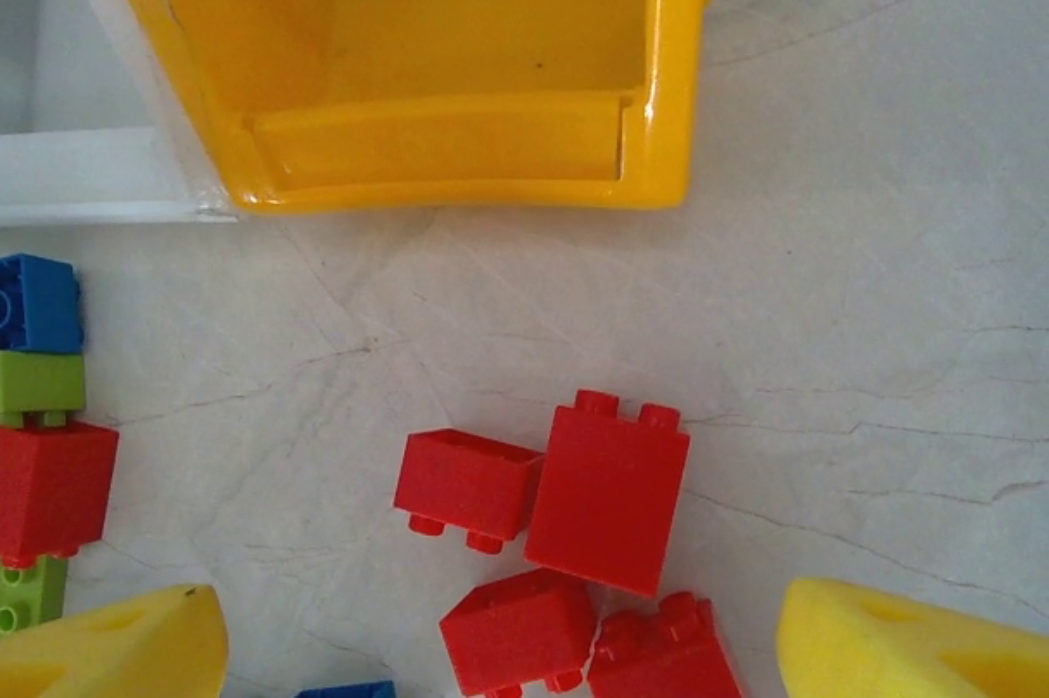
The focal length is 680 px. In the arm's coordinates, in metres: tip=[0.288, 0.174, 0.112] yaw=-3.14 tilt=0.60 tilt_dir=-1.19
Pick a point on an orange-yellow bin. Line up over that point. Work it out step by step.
Orange-yellow bin: pixel (678, 83)
Spot straight below the gripper: (569, 537)
Error right in the image: about 0.027 m
Error up in the image: about 0.096 m
Image right, in the arm's axes = (cos(yaw), sin(yaw)) = (cos(-3.14), sin(-3.14)) = (-1.000, -0.002)
Image up, in the arm's axes = (-sin(yaw), cos(yaw)) = (0.002, -1.000)
Move = error right * image right + error up * image up = 0.027 * (-1.000, -0.002) + 0.096 * (0.002, -1.000) = (-0.027, -0.096) m
Goal = tip + move = (0.288, 0.174) + (-0.027, -0.096) = (0.261, 0.078) m
Distance to move = sqrt((-0.027)^2 + (-0.096)^2) = 0.100 m
Lined up before moving (within 0.02 m)? 0.100 >= 0.02, so no
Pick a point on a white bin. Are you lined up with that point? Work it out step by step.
White bin: pixel (47, 168)
Spot straight below the gripper: (569, 537)
Error right in the image: about -0.148 m
Error up in the image: about 0.101 m
Image right, in the arm's axes = (cos(yaw), sin(yaw)) = (cos(-3.14), sin(-3.14)) = (-1.000, -0.002)
Image up, in the arm's axes = (-sin(yaw), cos(yaw)) = (0.002, -1.000)
Move = error right * image right + error up * image up = -0.148 * (-1.000, -0.002) + 0.101 * (0.002, -1.000) = (0.148, -0.101) m
Goal = tip + move = (0.288, 0.174) + (0.148, -0.101) = (0.436, 0.073) m
Distance to move = sqrt(0.148^2 + (-0.101)^2) = 0.179 m
Lined up (within 0.02 m)? 0.179 >= 0.02, so no
